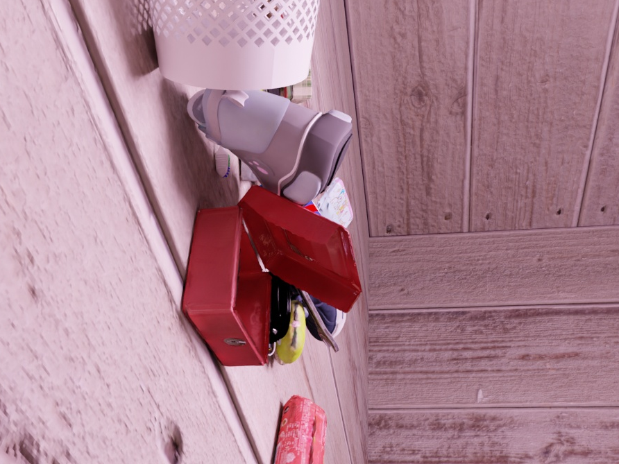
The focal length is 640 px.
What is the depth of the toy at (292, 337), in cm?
95.2
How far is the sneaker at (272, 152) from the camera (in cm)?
69.0
